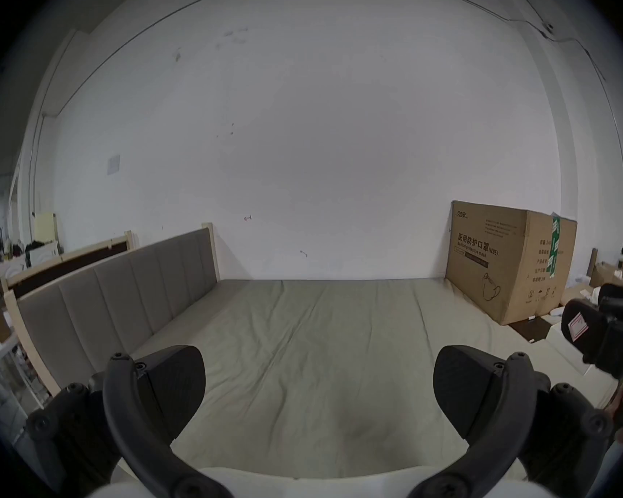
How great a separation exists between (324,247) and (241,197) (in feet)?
1.924

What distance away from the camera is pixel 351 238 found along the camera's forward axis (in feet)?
3.875

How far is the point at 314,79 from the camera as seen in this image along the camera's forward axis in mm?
958

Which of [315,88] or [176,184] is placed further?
[176,184]

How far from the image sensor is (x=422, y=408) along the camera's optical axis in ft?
1.176

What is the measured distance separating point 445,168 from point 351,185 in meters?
0.604

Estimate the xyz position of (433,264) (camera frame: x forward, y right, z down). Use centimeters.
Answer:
(116.9, 77.6, 10.1)

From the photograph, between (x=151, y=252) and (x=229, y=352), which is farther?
(x=151, y=252)

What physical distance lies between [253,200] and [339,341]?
909mm

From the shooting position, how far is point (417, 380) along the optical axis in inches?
17.91

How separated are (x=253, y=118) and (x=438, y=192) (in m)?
1.196

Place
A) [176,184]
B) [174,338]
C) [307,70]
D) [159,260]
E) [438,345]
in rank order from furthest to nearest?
[176,184] → [307,70] → [159,260] → [174,338] → [438,345]

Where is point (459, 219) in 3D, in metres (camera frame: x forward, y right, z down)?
(0.998, 0.866, -0.178)

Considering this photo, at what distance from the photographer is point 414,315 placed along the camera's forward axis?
2.575 ft

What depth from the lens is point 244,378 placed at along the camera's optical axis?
499 mm

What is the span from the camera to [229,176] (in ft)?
3.778

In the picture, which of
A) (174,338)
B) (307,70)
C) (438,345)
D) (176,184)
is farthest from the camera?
(176,184)

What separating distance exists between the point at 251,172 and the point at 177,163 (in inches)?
23.10

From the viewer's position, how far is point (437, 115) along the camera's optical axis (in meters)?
0.926

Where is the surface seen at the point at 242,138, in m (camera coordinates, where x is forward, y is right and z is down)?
(1.087, -0.420, -0.665)

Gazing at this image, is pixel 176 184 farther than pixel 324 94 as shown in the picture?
Yes

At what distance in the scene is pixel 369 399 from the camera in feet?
1.379

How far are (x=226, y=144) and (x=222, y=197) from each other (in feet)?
1.096
